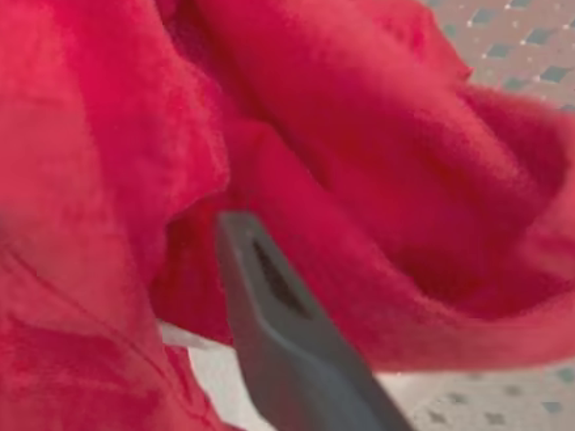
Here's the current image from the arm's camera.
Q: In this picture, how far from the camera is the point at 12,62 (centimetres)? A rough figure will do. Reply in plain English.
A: Along the camera's viewing axis, the point at 12,62 is 9 cm out.
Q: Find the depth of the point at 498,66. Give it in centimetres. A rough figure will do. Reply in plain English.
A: The point at 498,66 appears at a camera distance of 23 cm.
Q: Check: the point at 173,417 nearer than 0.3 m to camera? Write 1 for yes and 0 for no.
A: 1
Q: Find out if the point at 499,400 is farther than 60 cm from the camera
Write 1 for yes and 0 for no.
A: 0
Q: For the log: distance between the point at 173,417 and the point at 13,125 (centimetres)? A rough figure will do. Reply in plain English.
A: The point at 173,417 and the point at 13,125 are 8 cm apart.
